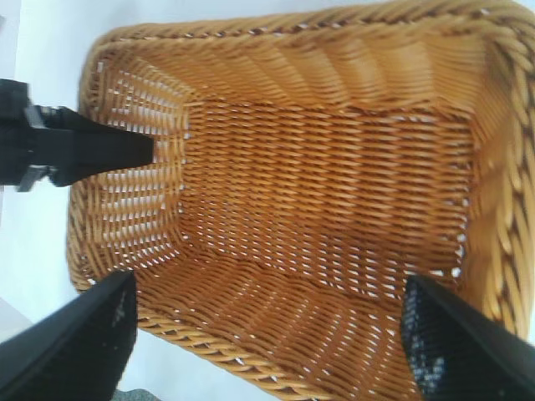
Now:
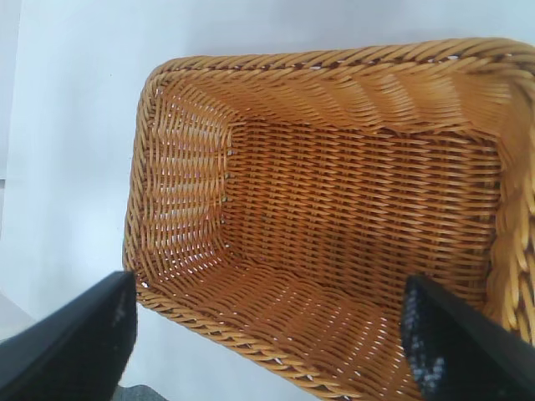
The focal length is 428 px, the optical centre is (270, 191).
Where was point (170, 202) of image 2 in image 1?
[119, 190]
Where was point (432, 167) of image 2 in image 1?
[402, 147]
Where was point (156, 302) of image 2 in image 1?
hidden
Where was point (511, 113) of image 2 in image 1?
[488, 82]
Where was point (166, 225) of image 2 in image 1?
[116, 215]
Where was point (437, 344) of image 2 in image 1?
on the gripper
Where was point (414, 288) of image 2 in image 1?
on the gripper
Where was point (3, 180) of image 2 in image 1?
out of view
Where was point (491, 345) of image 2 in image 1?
on the gripper
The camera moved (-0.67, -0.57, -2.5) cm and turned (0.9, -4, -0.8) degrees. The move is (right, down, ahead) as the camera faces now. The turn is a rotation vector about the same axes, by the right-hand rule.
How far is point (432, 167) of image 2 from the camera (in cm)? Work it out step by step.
In image 1: (402, 147)
Lens distortion: small
With the camera's turn undone = (402, 147) rotated by (-0.9, 4, 0.8) degrees = (436, 155)
Parallax in y = 155 - 167 = -12 px
Pixels from centre = 155 - 191 = -36 px
Depth = (focal length × move down - pixels from centre × move ahead) / parallax = (428 × (-0.57) - (-36) × (-2.5)) / (-12) = (-243.96 - 90) / (-12) = -333.96 / (-12) = 27.8 cm
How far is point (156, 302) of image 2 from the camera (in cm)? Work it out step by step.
In image 1: hidden, so can't triangulate
Estimated depth ≈ 30.9 cm
